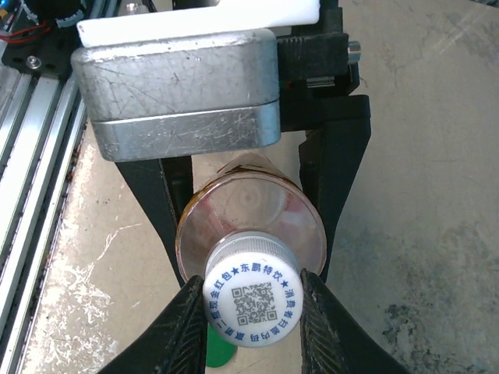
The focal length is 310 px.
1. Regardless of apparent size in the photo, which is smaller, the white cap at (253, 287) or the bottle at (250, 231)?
the white cap
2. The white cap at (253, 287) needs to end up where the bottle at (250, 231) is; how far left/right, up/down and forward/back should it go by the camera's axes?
left 0.1 cm, up 1.4 cm, forward 1.2 cm
